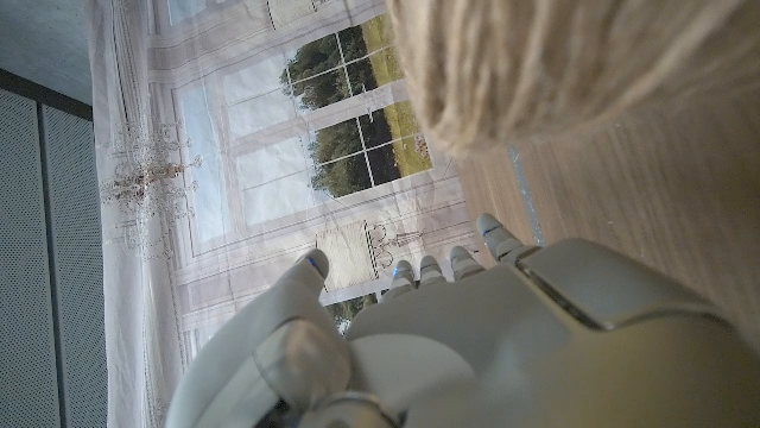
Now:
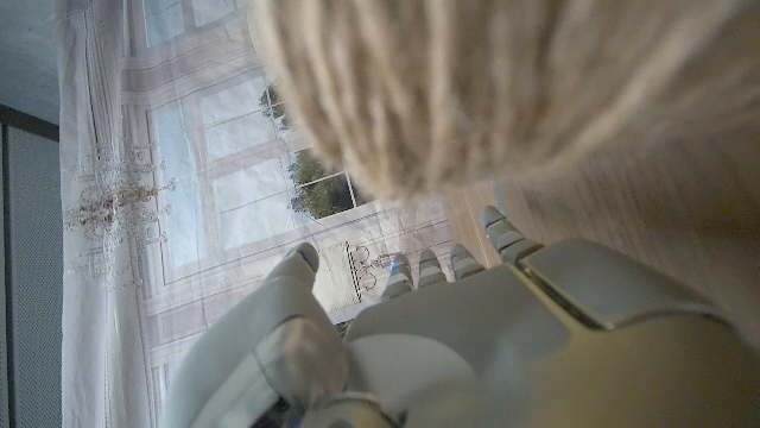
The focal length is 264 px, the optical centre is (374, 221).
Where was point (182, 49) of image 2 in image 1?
[204, 26]
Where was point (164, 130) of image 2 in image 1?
[189, 108]
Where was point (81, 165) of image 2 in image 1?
[113, 142]
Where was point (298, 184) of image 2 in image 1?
[318, 163]
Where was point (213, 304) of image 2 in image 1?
[238, 276]
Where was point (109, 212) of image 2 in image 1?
[141, 187]
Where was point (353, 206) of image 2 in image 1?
[371, 185]
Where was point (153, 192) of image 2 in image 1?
[180, 168]
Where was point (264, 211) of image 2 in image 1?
[285, 188]
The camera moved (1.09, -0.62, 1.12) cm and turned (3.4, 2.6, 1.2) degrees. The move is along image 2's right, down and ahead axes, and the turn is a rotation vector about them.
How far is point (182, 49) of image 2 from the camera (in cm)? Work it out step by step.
In image 1: (204, 26)
Lens distortion: small, but non-square pixels can throw off triangulation
Depth ≈ 65.6 cm
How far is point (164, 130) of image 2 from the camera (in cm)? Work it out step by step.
In image 1: (189, 108)
Lens distortion: small, but non-square pixels can throw off triangulation
Depth ≈ 62.0 cm
